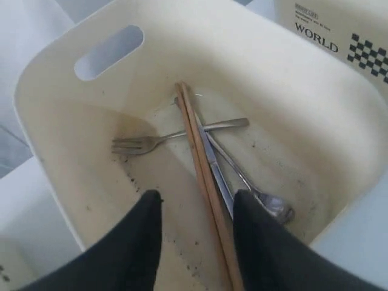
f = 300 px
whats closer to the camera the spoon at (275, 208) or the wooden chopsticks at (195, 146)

The spoon.

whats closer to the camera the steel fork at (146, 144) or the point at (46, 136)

The point at (46, 136).

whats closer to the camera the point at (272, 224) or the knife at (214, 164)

The point at (272, 224).

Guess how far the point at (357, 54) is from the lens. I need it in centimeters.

It's 27.0 cm away.

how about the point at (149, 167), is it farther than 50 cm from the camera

no

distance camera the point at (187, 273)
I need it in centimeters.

Somewhere near 27.4 cm.

